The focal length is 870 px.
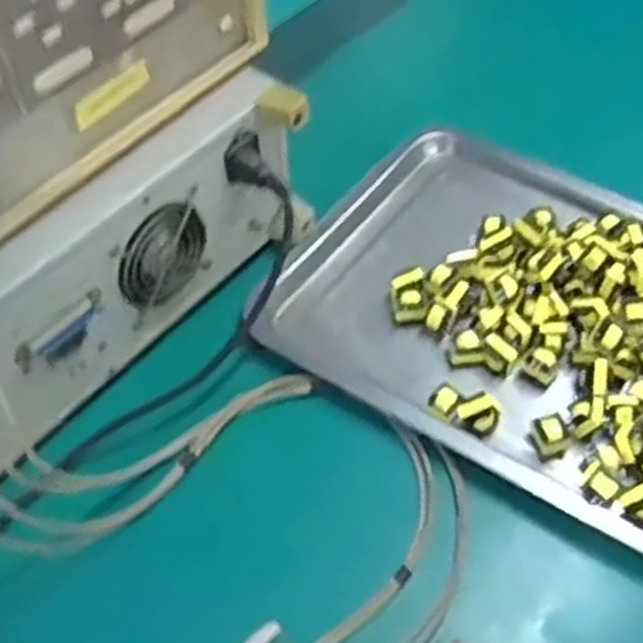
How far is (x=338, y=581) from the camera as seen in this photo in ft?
1.83

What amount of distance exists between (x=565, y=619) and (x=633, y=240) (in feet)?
0.99

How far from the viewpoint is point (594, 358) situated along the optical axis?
1.946ft

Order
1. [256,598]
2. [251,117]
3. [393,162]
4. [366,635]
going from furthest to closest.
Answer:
[393,162] → [251,117] → [256,598] → [366,635]

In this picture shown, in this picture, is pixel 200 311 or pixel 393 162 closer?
pixel 200 311

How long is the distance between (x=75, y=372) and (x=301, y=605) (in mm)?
210

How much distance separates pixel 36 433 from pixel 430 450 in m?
0.25

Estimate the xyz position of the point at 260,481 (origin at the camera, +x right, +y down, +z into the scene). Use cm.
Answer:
(-4.0, 10.6, 57.2)

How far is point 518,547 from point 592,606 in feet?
0.18

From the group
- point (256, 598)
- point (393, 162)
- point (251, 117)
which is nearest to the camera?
point (256, 598)

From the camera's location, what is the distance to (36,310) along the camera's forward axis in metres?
0.52

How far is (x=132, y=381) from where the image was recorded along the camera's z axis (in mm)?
602

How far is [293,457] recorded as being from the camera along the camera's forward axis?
57.4 centimetres

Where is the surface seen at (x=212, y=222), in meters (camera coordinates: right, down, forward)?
(-0.076, -0.069, 0.613)

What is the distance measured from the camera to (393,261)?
675mm

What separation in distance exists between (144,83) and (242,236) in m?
0.14

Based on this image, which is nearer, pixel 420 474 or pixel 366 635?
pixel 366 635

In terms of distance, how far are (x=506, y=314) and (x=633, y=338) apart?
89mm

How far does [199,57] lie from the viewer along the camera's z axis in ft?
1.88

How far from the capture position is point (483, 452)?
21.60 inches

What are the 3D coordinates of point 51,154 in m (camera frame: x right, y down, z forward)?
(-0.154, -0.096, 0.509)

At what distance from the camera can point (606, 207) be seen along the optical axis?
2.289 feet

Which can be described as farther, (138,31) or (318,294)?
(318,294)
